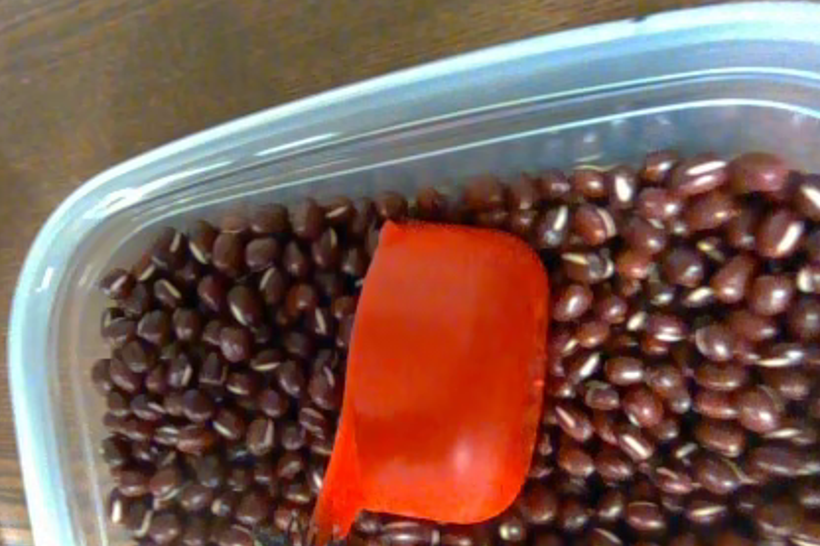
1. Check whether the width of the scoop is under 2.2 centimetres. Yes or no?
No
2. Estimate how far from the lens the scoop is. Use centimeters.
10.3 centimetres
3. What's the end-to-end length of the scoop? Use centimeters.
5.0 centimetres
